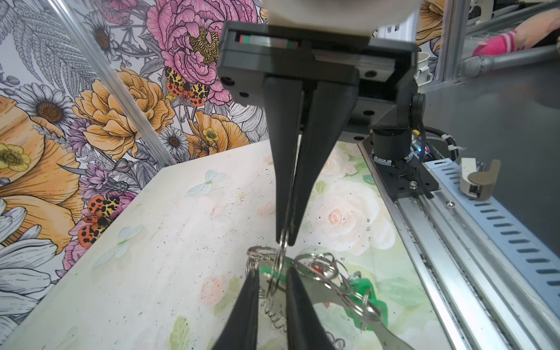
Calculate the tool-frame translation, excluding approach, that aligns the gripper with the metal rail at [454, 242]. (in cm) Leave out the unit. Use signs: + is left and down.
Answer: -23.1, 10.1
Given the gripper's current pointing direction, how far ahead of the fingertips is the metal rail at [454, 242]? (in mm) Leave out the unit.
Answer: 118
